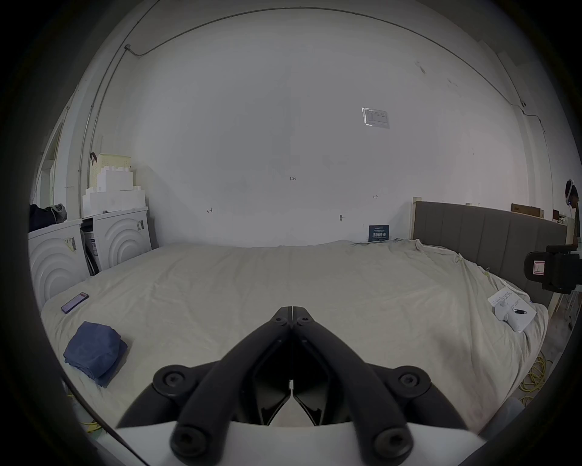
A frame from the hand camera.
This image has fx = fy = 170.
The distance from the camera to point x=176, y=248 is 107 cm.
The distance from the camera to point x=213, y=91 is 101 cm.
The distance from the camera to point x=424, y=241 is 94 cm.
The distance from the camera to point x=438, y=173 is 109 cm.
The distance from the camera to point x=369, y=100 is 100 cm.
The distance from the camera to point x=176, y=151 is 112 cm.
